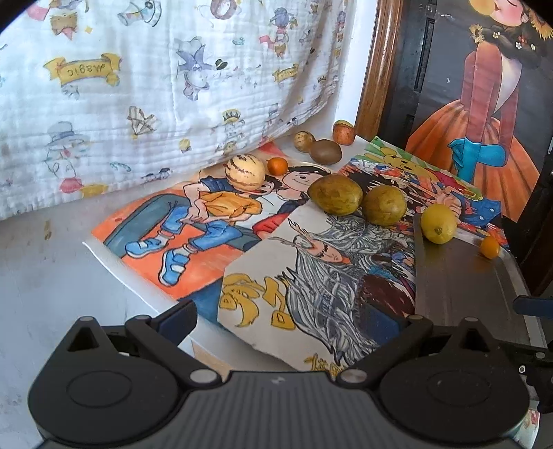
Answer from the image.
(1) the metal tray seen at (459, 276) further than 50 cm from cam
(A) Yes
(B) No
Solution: (B)
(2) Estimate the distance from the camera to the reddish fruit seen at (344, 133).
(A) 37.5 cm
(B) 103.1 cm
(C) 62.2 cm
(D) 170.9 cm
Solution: (C)
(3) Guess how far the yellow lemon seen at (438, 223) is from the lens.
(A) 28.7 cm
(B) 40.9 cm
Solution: (A)
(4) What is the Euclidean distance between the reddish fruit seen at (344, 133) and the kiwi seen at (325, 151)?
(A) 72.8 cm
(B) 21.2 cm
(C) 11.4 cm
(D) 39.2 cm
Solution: (B)
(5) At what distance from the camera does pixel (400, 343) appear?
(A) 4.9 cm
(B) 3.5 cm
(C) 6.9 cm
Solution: (C)
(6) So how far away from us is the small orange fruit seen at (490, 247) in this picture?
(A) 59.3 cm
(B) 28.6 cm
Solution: (B)
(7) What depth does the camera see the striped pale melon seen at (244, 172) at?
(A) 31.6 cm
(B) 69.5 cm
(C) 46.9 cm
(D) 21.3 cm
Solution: (A)
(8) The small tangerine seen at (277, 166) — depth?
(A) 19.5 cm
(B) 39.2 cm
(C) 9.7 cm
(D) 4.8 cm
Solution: (B)
